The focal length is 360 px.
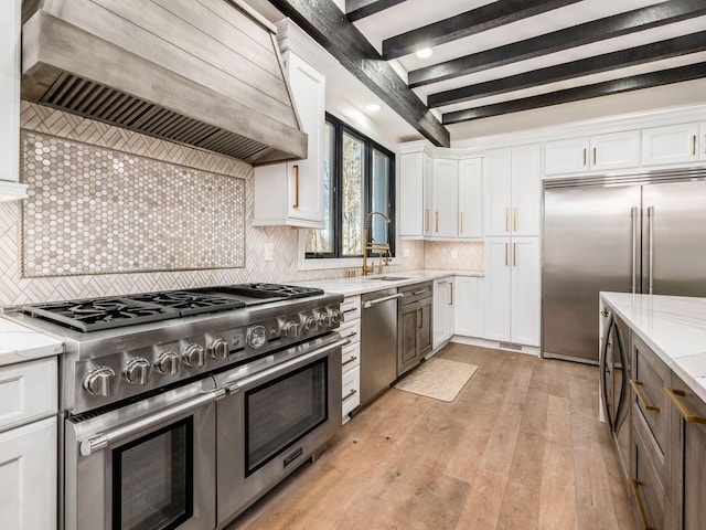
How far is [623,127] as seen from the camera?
3605 millimetres

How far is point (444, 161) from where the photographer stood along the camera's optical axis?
4676 mm

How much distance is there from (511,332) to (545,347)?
15.2 inches

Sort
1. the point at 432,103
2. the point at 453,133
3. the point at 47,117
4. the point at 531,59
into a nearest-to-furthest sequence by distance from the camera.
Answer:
the point at 47,117 → the point at 531,59 → the point at 432,103 → the point at 453,133

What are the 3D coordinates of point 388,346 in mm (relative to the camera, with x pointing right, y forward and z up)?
(296, 2955, -670)

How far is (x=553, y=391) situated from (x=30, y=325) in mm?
3497

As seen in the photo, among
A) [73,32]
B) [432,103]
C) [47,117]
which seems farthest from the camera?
[432,103]

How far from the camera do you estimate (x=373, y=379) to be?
2.75 m

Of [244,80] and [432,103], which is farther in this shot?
[432,103]

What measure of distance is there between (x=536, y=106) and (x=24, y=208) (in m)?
4.63

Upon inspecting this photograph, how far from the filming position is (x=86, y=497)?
1.01 meters

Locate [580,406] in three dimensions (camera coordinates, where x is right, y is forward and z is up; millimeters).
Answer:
(1770, 2779, -1101)

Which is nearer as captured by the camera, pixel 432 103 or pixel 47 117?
pixel 47 117

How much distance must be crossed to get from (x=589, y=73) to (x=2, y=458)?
452 cm

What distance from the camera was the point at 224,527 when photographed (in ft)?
4.95

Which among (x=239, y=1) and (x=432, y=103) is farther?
(x=432, y=103)

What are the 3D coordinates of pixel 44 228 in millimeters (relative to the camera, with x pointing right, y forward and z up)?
(-1268, 1472, 152)

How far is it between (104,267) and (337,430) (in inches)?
58.6

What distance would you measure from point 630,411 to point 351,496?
1343 mm

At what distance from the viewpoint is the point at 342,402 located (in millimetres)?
2295

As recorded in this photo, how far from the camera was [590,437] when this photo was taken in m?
2.31

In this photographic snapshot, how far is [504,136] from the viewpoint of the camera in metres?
4.48

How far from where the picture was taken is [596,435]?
2340mm
